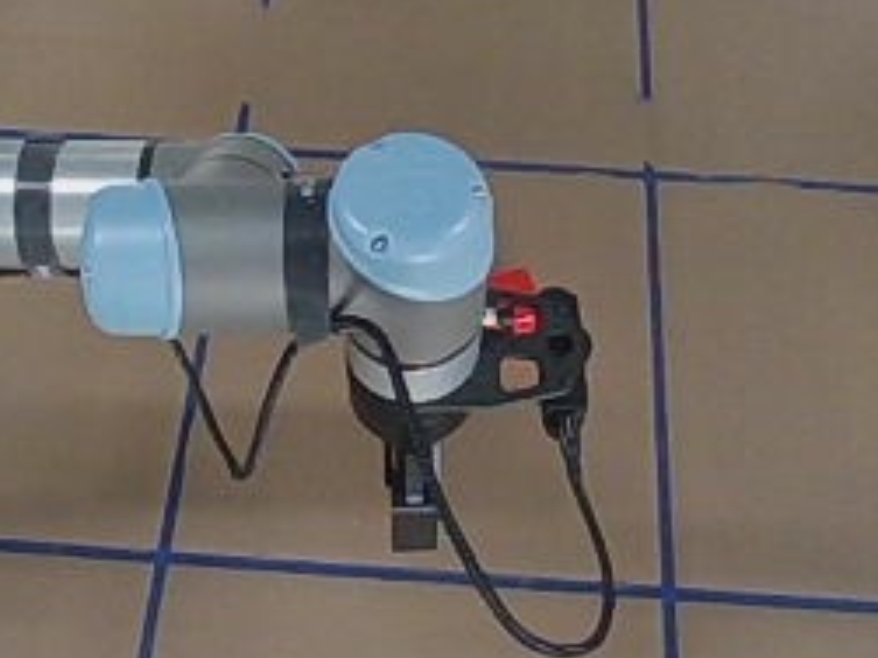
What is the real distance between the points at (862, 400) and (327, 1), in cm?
66.3
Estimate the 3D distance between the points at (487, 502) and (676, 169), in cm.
39.0
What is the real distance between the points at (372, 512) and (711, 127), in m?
0.513
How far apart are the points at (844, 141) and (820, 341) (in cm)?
23.0
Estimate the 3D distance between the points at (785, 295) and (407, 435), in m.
0.555
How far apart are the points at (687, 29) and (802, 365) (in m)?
0.397
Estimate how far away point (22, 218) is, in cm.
72.1
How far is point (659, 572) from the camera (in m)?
1.016
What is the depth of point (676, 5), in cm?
136.8
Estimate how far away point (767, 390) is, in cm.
111.1
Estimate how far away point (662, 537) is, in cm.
103.4
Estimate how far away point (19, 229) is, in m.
0.722
